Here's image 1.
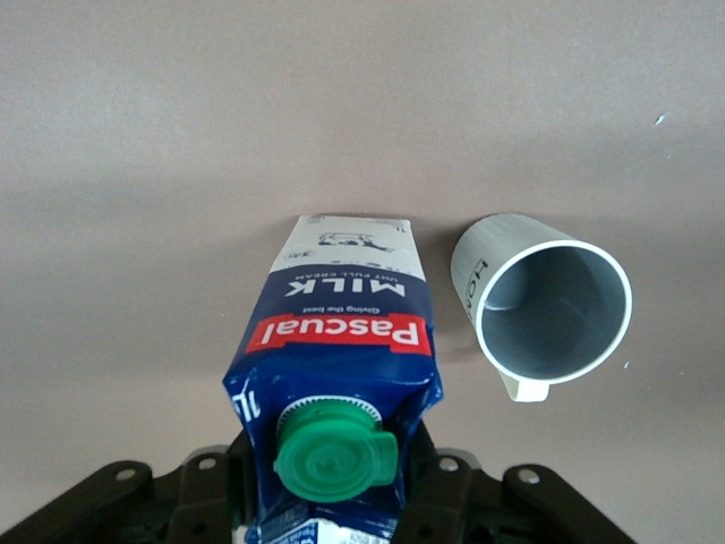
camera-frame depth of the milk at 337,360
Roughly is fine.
Maybe 5 inches.

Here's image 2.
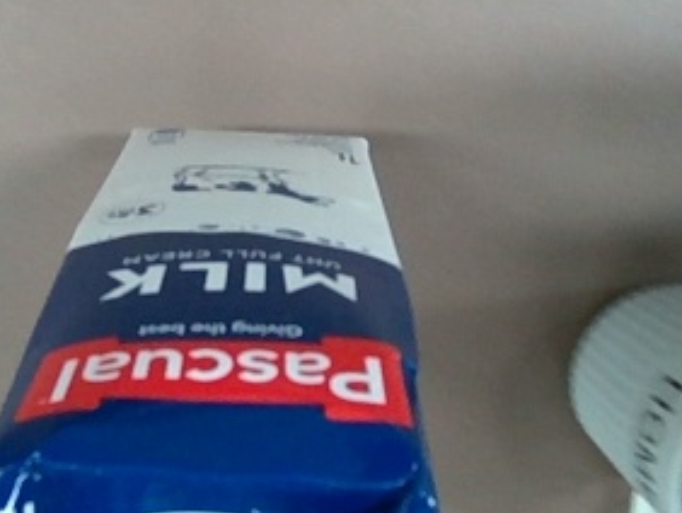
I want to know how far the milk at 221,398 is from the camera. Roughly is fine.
5 inches, roughly.

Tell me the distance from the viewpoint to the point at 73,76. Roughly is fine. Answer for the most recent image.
Roughly 13 inches from the viewpoint.

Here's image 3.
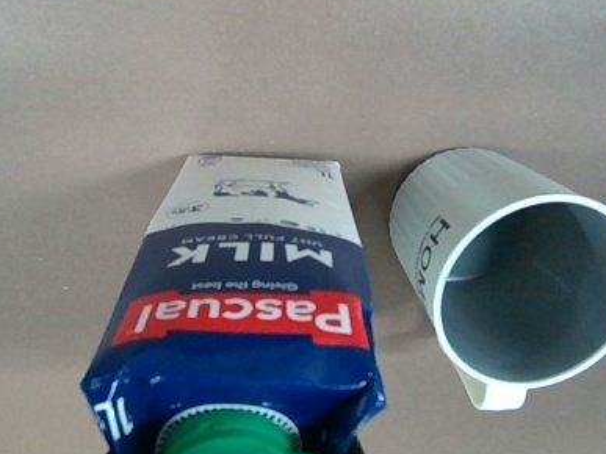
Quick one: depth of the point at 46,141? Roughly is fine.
Looks like 12 inches.

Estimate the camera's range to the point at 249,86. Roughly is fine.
I'd say 12 inches.

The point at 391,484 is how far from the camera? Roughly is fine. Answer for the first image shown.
About 5 inches from the camera.

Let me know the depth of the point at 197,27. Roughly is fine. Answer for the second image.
Roughly 13 inches from the viewpoint.

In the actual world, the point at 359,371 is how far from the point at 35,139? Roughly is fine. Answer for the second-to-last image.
Best guess: 9 inches.

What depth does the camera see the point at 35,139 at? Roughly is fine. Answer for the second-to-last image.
Depth: 13 inches.

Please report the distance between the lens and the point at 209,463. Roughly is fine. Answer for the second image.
5 inches from the camera.

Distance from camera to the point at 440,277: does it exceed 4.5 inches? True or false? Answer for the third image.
True

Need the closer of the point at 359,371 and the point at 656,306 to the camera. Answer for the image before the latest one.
That would be the point at 359,371.

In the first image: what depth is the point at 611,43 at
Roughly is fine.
About 11 inches.

